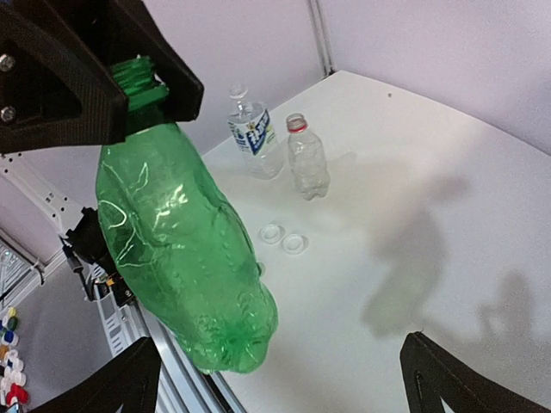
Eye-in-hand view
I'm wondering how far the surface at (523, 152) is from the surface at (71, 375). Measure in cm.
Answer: 97.3
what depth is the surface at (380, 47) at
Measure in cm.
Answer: 64.9
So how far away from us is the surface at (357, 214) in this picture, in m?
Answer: 0.466
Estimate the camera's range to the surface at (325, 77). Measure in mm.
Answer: 882
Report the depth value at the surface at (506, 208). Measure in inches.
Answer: 15.1
